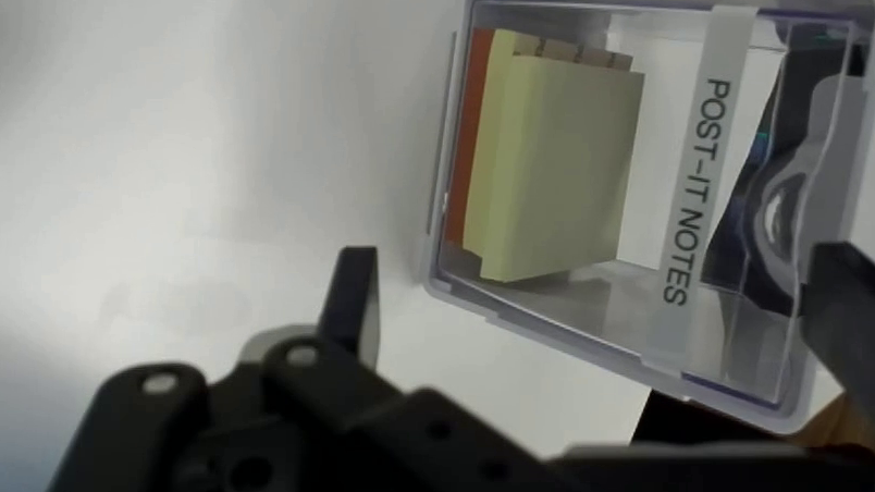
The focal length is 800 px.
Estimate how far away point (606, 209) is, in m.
0.314
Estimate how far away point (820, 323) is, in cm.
15.6
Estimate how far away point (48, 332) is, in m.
0.193
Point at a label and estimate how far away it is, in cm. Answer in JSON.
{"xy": [734, 20], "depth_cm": 21.1}
